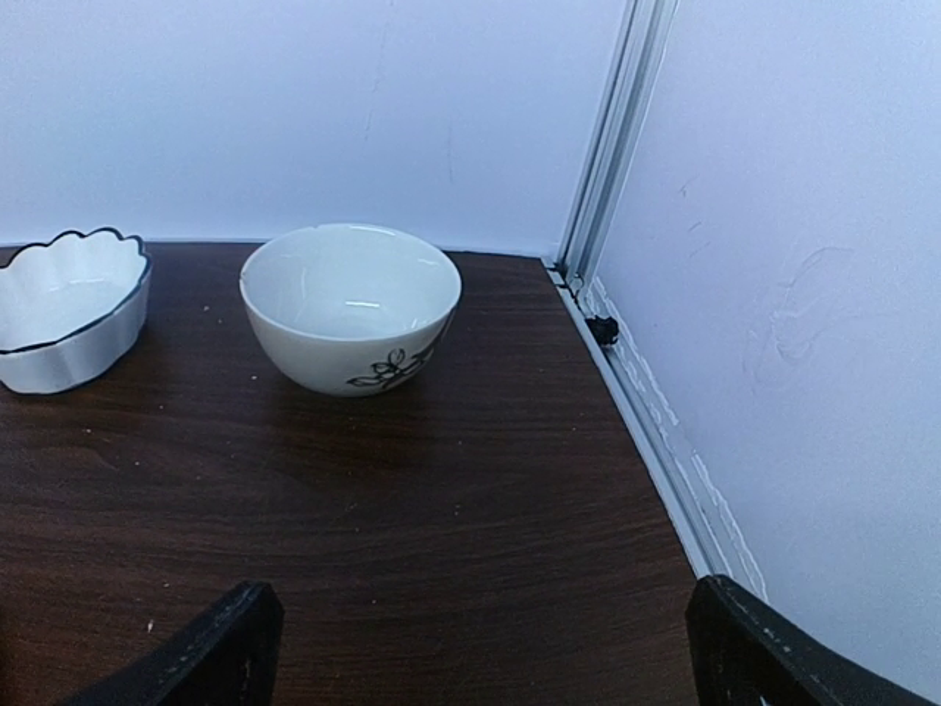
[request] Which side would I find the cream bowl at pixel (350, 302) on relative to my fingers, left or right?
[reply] Left
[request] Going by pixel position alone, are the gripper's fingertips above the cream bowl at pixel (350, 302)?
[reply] No
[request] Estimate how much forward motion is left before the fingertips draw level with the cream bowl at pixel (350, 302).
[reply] 225 mm
